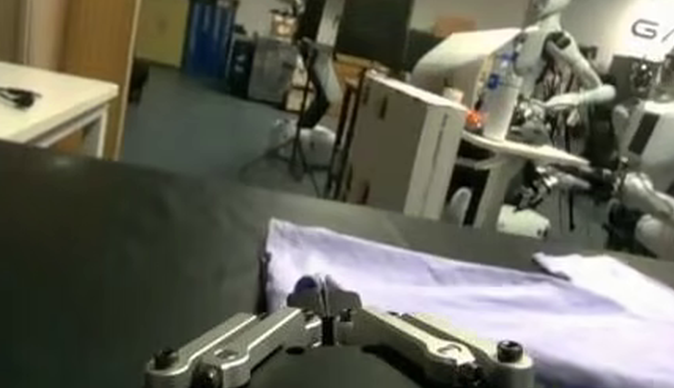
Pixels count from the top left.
How far is the spot at pixel x=63, y=22 from where the picture was taken in metres? Roughly is fine. Digits only.
2.0
Which lies at the greater depth: the spot at pixel x=392, y=139 or the wall at pixel x=648, y=29?
wall at pixel x=648, y=29
Check whether the distance from the camera to the spot at pixel x=517, y=257 exceeds 1 meter. Reply YES or NO.
NO.
So how far away from us is the spot at pixel x=476, y=265 in this picture in metres? Roughly is fine. Digits only.
0.5
Depth estimate for the spot at pixel x=296, y=138, please. [metres] Roughly is fine. Digits only.
3.7
Give me the range from the camera to the spot at pixel x=96, y=35. [metres] Roughly is fine. Digits only.
2.0
Distance from camera to the spot at pixel x=11, y=10: does it exceed 4 meters? Reply YES or NO.
NO.
How far would I have to move to get from the wall at pixel x=648, y=29 to the spot at pixel x=11, y=10 in a straight line in metres? Roughly is fine. Digits only.
6.5
